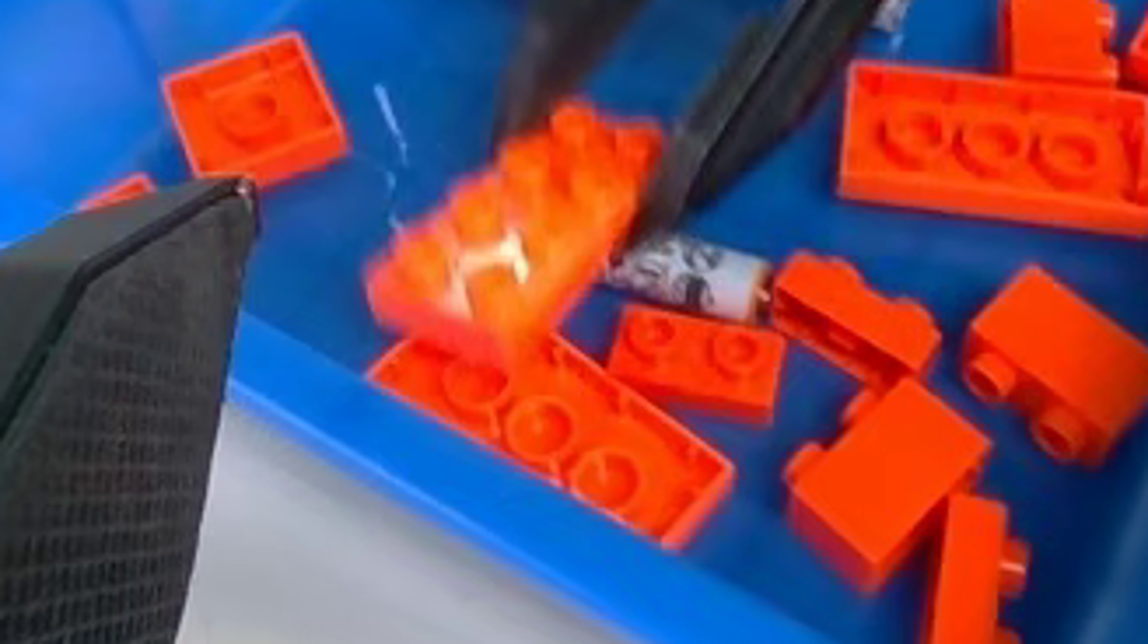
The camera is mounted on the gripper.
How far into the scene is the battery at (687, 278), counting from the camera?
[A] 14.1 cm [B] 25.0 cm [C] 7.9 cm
B
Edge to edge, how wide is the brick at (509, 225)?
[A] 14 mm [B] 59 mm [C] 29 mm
C
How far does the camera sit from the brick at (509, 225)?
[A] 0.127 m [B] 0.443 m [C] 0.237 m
C
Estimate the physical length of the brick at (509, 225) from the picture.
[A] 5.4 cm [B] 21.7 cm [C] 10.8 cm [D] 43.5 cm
A
